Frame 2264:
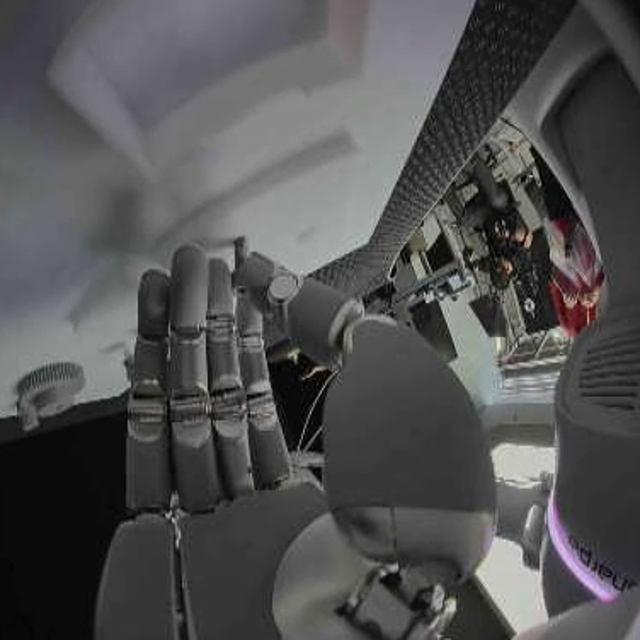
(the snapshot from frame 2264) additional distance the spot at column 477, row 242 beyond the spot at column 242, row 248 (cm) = 220
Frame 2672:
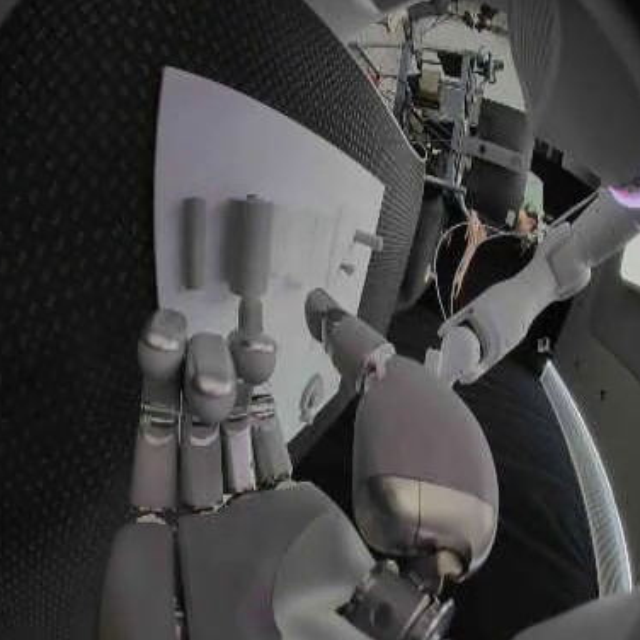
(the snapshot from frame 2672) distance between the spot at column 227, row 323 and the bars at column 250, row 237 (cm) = 7
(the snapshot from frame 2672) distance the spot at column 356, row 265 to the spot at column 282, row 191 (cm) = 21
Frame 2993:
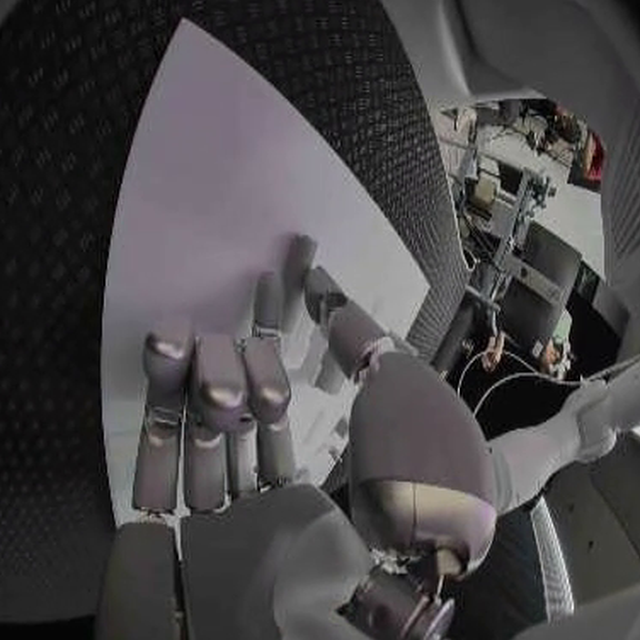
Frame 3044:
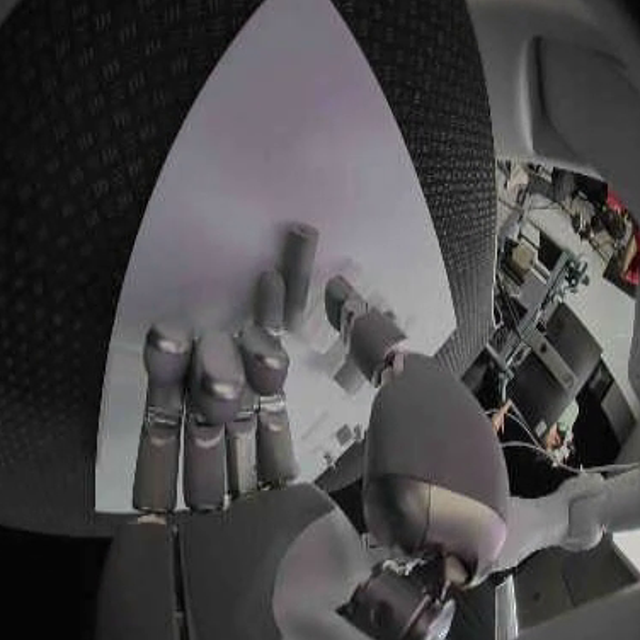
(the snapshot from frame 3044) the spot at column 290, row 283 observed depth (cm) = 13
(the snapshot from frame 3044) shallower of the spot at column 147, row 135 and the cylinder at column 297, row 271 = spot at column 147, row 135
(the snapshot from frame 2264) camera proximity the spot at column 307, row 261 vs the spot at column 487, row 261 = spot at column 307, row 261
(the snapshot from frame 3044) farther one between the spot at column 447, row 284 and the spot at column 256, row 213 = spot at column 447, row 284
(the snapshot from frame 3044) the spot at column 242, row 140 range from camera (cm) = 8
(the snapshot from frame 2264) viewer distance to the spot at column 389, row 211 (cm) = 23
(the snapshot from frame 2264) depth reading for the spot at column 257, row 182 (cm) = 10
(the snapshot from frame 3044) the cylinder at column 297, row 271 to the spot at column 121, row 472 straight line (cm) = 21
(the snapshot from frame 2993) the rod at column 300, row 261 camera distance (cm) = 15
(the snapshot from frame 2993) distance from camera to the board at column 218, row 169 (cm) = 9
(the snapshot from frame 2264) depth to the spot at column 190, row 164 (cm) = 7
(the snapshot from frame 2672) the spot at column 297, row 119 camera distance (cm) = 20
